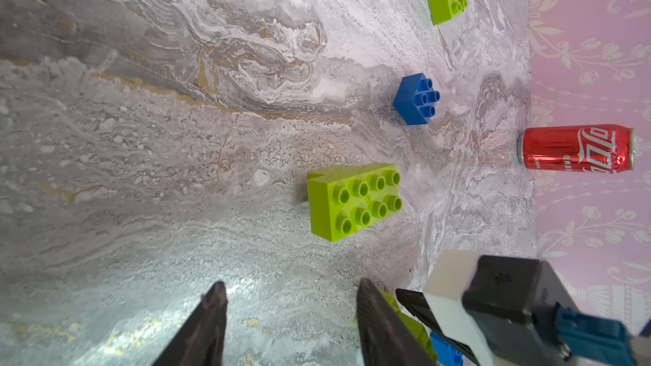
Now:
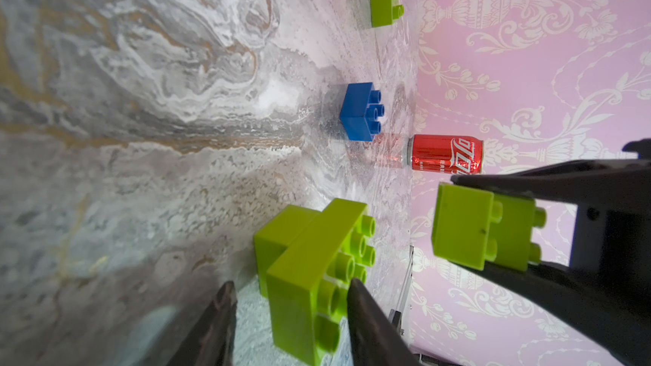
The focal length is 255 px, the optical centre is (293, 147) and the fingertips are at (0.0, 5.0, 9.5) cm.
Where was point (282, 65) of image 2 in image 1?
[331, 69]
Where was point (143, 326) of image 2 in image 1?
[249, 202]
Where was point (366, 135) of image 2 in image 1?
[420, 119]
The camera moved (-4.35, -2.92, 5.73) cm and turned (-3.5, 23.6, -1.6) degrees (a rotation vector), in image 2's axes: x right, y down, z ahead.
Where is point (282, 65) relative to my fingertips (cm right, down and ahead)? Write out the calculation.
In image 1: (331, 69)
Lens distortion: small
Without the rotation = (331, 69) rotated by (3.5, -23.6, 1.6) degrees = (226, 49)
Disparity in x = 226 - 282 = -56 px
Pixels from centre = 226 - 293 = -67 px
Depth = (focal length · move right - pixels from centre · move ahead) / disparity = (255 · (-4.35) - (-67) · 5.73) / (-56) = (-1109.25 - (-383.91)) / (-56) = -725.34 / (-56) = 13.0 cm
Right of the camera ≈ -0.5 cm
Down from the camera ≈ -3.9 cm
Offset = (right, down, depth) - fingertips = (-0.5, -3.9, 13.0) - (0.0, 5.0, 9.5) = (-0.5, -8.9, 3.5) cm
Between the fingers? no
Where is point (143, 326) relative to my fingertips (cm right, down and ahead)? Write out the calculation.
In image 1: (249, 202)
Lens distortion: small
Without the rotation = (249, 202) rotated by (3.5, -23.6, 1.6) degrees = (125, 191)
Disparity in y = 191 - 326 = -135 px
Pixels from centre = 191 - 147 = 44 px
Depth = (focal length · move down - pixels from centre · move ahead) / disparity = (255 · (-2.92) - 44 · 5.73) / (-135) = (-744.6 - 252.12) / (-135) = -996.72 / (-135) = 7.4 cm
Right of the camera ≈ -4.4 cm
Down from the camera ≈ 4.9 cm
Offset = (right, down, depth) - fingertips = (-4.4, 4.9, 7.4) - (0.0, 5.0, 9.5) = (-4.4, -0.1, -2.1) cm
Between the fingers? maybe
